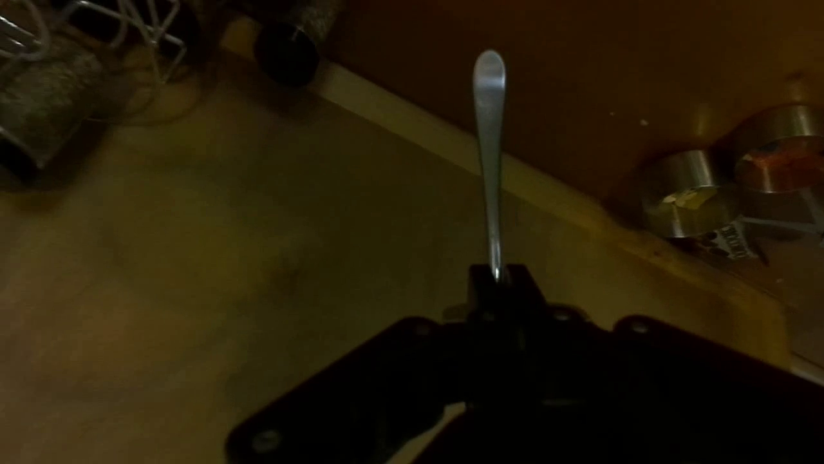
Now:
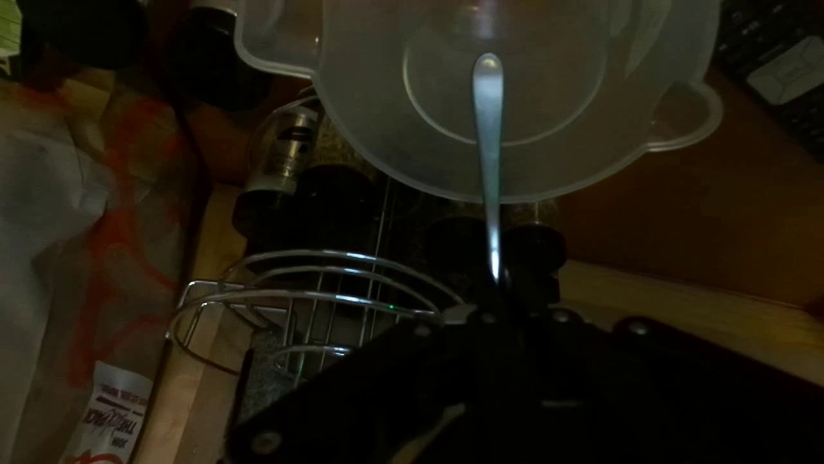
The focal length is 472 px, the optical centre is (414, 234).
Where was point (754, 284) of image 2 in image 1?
[556, 158]
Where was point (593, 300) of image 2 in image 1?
[390, 127]
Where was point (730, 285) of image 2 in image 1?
[534, 156]
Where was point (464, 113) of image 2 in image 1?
out of view
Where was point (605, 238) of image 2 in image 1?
[410, 58]
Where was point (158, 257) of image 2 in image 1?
out of view
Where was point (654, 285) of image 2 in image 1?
[460, 136]
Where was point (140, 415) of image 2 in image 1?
out of view
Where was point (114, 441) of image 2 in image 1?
out of view
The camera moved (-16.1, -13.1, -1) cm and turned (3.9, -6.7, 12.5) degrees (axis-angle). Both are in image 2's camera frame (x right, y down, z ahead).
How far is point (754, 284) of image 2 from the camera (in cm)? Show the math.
Match in image 1: (556, 158)
Lens distortion: small
Corrected for the turn = (556, 158) rotated by (-3.9, 6.7, -12.5) degrees = (599, 152)
Parallax in x = 599 - 754 = -155 px
Pixels from centre = 599 - 414 = 185 px
Depth = (focal length · move right - pixels from centre · move ahead) / parallax = (472 · (-16.1) - 185 · (-1)) / (-155) = (-7599.2 - (-185)) / (-155) = -7414.2 / (-155) = 47.8 cm
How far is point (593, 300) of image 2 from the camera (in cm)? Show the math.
Match in image 1: (390, 127)
Lens distortion: small
Corrected for the turn = (390, 127) rotated by (-3.9, 6.7, -12.5) degrees = (426, 162)
Parallax in x = 426 - 593 = -167 px
Pixels from centre = 426 - 414 = 12 px
Depth = (focal length · move right - pixels from centre · move ahead) / parallax = (472 · (-16.1) - 12 · (-1)) / (-167) = (-7599.2 - (-12)) / (-167) = -7587.2 / (-167) = 45.4 cm
